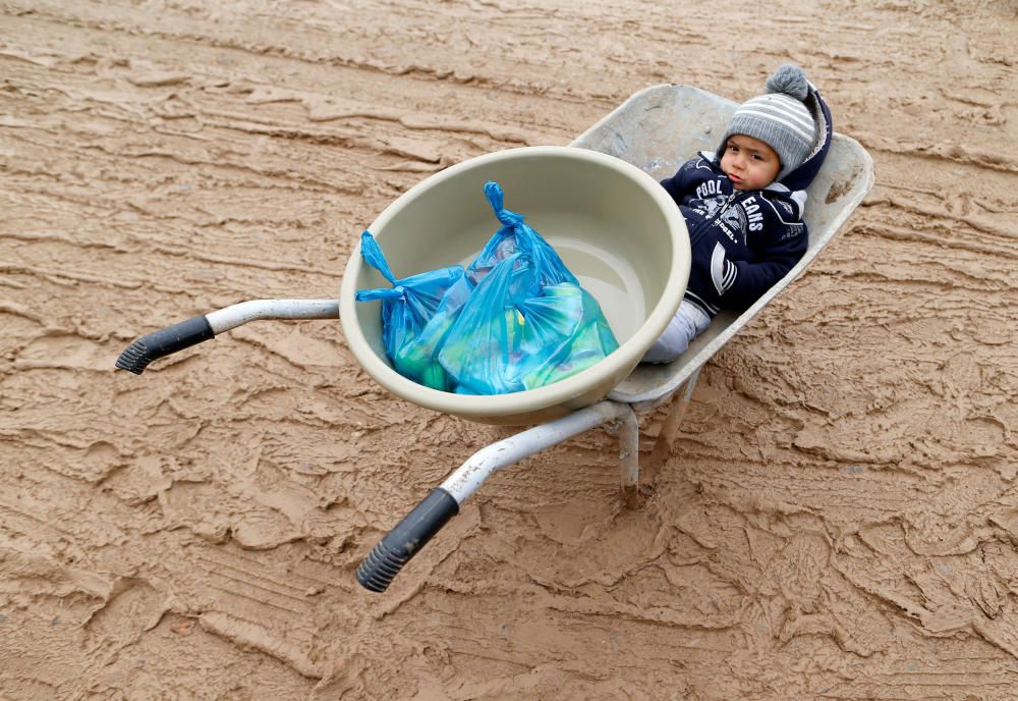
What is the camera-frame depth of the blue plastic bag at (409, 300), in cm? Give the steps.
Opposite edges: (364, 231), (447, 389)
Physical size across the line of sight ≈ 39.0 cm
Size in the image = sqrt((447 - 364)^2 + (389 - 231)^2) = 178 px
Focal length ≈ 710 px
Distance = focal length * physical size / size in the image = 710 * 39.0 / 178 = 155.6 cm
